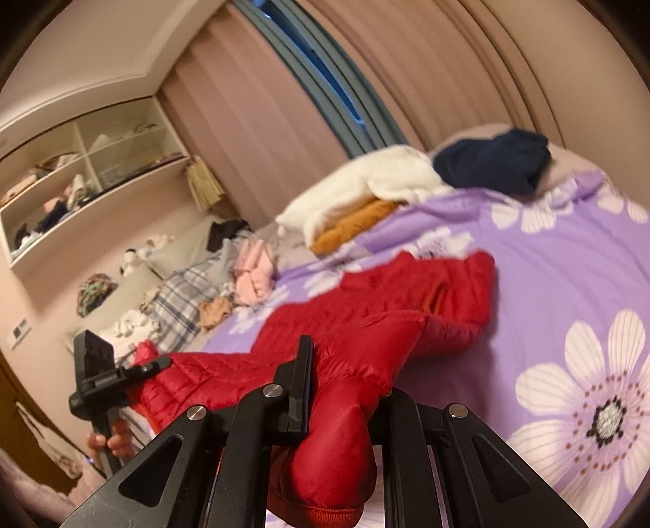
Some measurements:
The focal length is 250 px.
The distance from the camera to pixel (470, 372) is 24.4 cm.
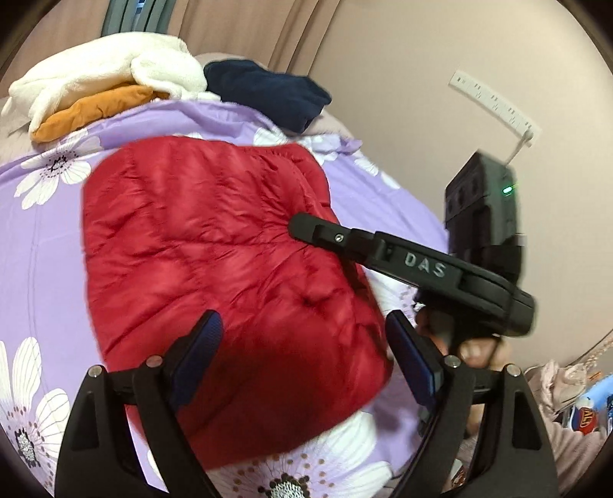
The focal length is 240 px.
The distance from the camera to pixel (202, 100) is 40.2 cm.
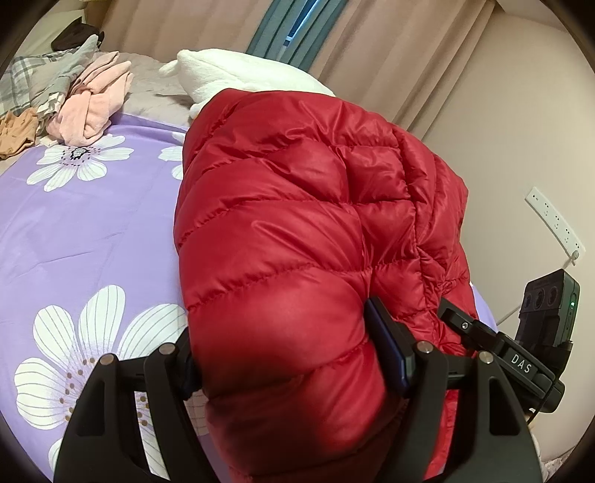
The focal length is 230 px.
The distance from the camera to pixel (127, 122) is 40.7 cm.
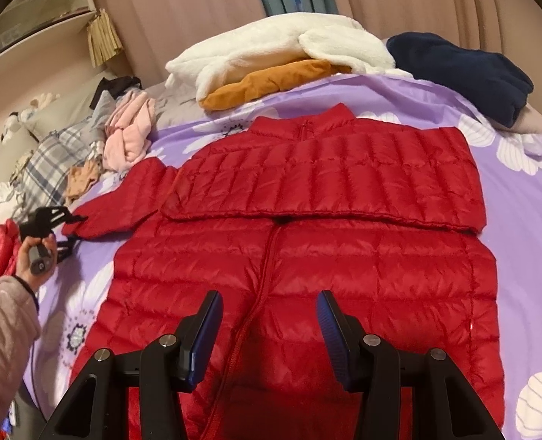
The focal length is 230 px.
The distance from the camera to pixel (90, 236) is 33.4 cm.
